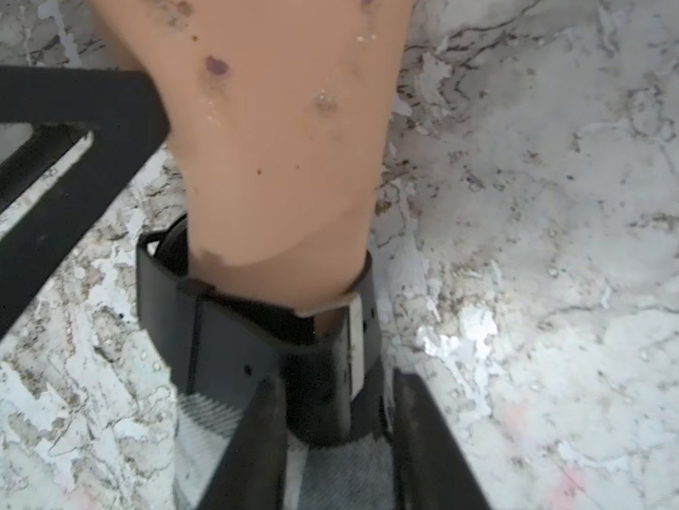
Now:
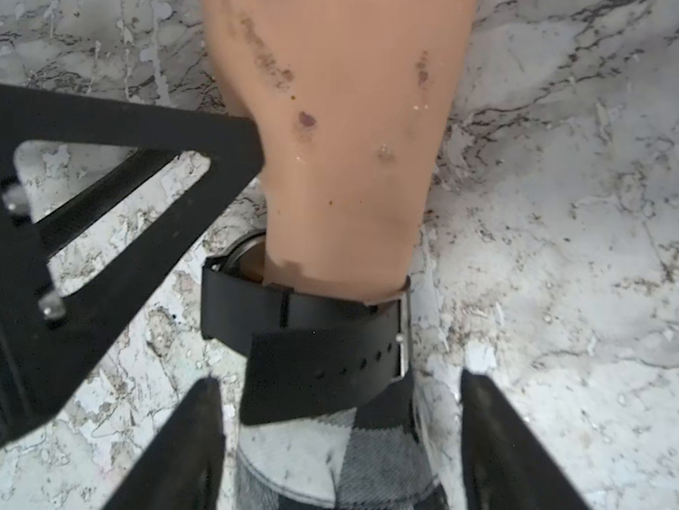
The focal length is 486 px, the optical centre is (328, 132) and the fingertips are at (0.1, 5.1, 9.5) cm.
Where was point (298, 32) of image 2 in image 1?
out of view
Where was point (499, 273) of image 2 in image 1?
[493, 226]
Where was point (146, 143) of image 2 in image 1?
[9, 117]
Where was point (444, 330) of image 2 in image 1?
[432, 298]
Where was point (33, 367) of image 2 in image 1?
out of view
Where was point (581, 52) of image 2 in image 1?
out of view
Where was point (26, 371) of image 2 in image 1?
out of view
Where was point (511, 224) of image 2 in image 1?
[503, 166]
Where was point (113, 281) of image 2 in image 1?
out of view
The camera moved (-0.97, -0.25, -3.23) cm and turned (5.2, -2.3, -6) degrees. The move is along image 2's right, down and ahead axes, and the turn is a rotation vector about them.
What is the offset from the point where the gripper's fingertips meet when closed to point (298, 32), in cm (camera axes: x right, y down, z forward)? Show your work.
In image 1: out of view, so can't triangulate
Depth ≈ 14.2 cm
Right of the camera ≈ -0.9 cm
Down from the camera ≈ -2.7 cm
From the fingertips = (right, down, depth) − fingertips = (-0.9, -2.7, 14.2) − (0.1, 5.1, 9.5) = (-1.0, -7.8, 4.7) cm
If I closed now, would that point be between the fingertips? no
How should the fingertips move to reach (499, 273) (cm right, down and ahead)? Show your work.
In image 1: (493, 226)
Lens distortion: small, but non-square pixels can throw off triangulation
Depth ≈ 16.7 cm
Right of the camera ≈ 5.9 cm
Down from the camera ≈ 4.5 cm
From the fingertips = (right, down, depth) − fingertips = (5.9, 4.5, 16.7) − (0.1, 5.1, 9.5) = (5.8, -0.6, 7.2) cm
If I closed now, would that point be between the fingertips? no
